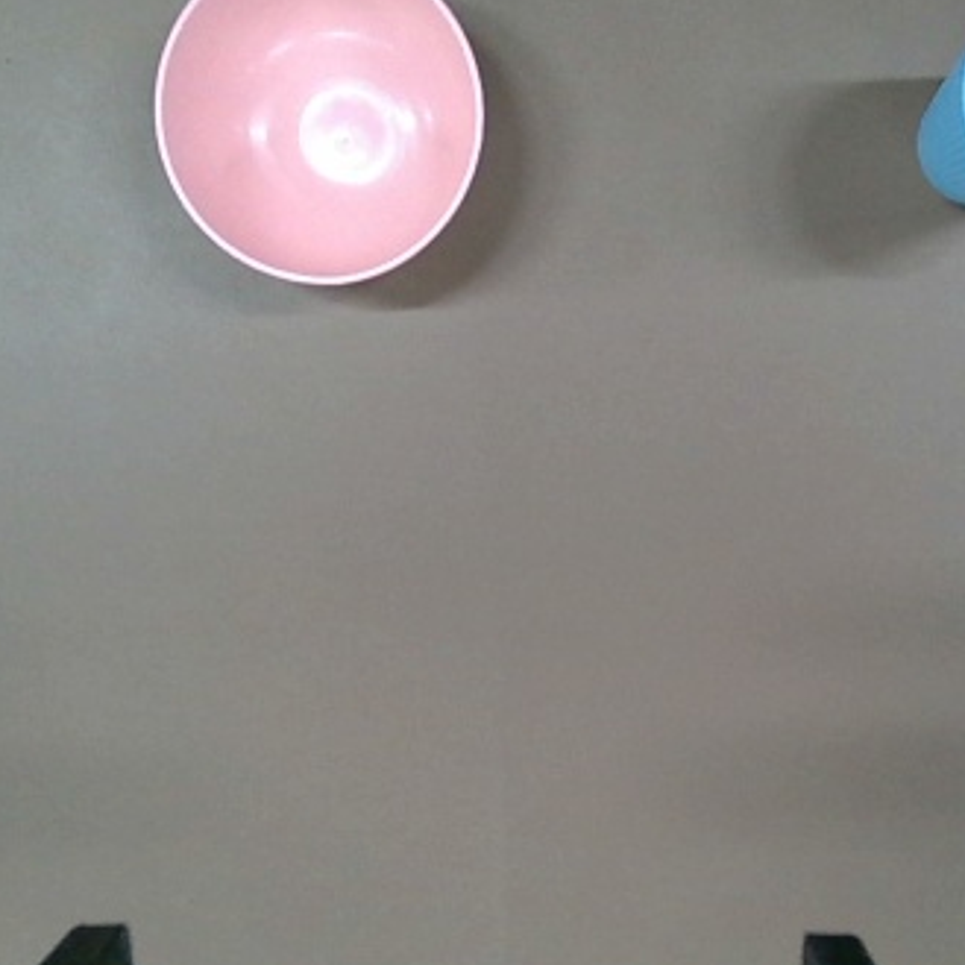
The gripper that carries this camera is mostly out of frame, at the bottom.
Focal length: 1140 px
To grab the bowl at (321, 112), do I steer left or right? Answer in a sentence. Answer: Relative to my fingers, the bowl at (321, 112) is on my left.
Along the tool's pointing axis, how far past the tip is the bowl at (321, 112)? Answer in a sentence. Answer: In the gripper's forward direction, the gap from the tips to the bowl at (321, 112) measures 0.364 meters.
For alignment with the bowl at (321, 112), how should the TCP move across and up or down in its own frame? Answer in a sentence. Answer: In the gripper's frame, pointing the fingers straight at the bowl at (321, 112) calls for a shift of 0.088 meters left and 0.210 meters up.
